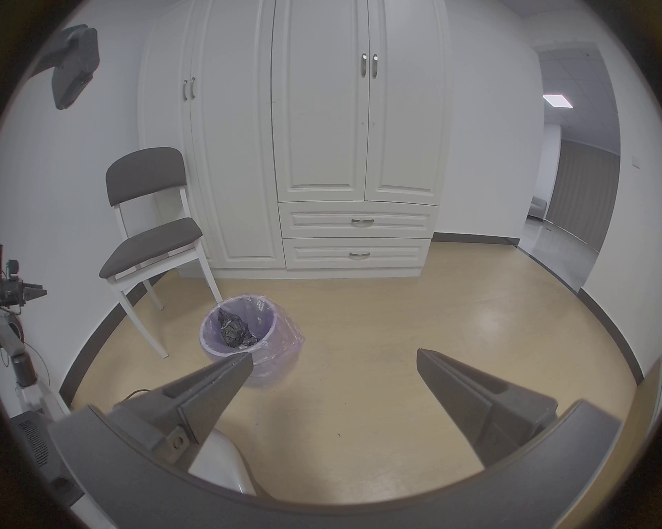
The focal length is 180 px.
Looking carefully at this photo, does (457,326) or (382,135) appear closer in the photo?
(382,135)

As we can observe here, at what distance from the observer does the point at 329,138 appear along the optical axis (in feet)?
2.13

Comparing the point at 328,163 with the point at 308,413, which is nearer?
the point at 308,413

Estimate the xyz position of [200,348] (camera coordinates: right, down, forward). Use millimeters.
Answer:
(-544, 348, 603)

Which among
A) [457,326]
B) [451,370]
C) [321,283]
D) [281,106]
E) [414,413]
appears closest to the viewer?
[451,370]

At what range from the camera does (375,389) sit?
0.51 metres

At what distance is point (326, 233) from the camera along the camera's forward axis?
0.87 metres

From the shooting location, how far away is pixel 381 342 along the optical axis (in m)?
0.67

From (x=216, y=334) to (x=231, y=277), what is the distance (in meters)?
0.64

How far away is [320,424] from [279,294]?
2.091ft

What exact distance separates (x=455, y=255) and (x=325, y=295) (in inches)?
45.26

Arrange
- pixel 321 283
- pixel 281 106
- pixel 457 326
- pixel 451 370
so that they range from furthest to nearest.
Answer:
pixel 321 283 → pixel 457 326 → pixel 281 106 → pixel 451 370

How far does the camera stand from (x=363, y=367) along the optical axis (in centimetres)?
57.8

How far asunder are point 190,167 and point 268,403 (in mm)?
1044

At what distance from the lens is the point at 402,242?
908mm

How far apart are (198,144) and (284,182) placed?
0.46 meters

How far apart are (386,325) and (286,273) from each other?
23.83 inches

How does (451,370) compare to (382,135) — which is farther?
(382,135)

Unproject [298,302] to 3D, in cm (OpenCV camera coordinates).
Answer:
(-16.3, 18.6, 87.0)

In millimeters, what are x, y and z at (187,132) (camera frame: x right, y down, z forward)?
(-668, -615, 567)

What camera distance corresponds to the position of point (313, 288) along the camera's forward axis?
971mm

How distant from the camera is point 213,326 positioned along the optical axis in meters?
0.46

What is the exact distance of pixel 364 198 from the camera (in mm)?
788
